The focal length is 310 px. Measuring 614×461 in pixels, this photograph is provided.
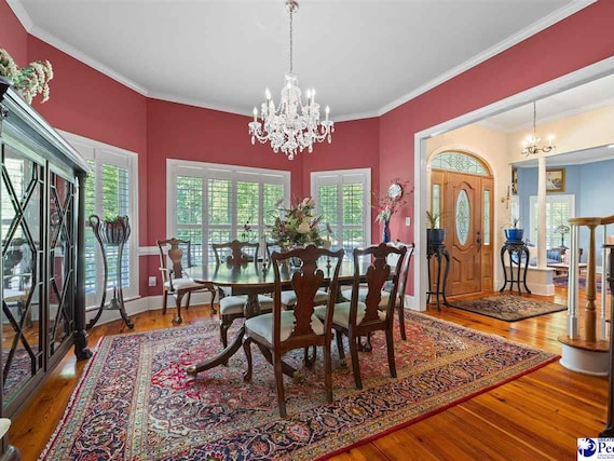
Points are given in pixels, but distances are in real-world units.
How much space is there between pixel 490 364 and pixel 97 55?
4757 mm

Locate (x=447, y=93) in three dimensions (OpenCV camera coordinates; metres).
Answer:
(1.70, -1.66, 3.77)

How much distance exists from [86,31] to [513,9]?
381cm

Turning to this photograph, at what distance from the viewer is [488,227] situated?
5408 millimetres

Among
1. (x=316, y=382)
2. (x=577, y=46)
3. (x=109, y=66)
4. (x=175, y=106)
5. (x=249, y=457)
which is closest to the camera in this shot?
(x=249, y=457)

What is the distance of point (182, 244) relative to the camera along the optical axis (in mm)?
4253

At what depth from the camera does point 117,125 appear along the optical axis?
367cm

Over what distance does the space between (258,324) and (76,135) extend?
291 centimetres

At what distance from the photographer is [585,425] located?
5.57 feet

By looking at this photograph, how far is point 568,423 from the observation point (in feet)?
5.66

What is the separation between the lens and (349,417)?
1753mm

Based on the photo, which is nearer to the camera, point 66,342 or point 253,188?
point 66,342

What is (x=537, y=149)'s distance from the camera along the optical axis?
5063 millimetres

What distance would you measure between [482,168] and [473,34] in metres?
2.97

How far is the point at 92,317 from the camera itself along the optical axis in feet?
11.1

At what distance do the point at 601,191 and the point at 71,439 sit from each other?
383 inches

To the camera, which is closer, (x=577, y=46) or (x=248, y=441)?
(x=248, y=441)

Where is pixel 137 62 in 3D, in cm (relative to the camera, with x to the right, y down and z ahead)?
(-187, -186, 335)

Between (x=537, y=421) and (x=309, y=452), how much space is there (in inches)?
51.5

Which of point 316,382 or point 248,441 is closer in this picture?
point 248,441

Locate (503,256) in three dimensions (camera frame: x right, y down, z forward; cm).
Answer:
(337, 45, 537)

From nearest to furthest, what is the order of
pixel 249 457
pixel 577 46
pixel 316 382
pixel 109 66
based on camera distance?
pixel 249 457, pixel 316 382, pixel 577 46, pixel 109 66

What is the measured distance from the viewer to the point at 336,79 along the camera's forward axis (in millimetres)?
3842
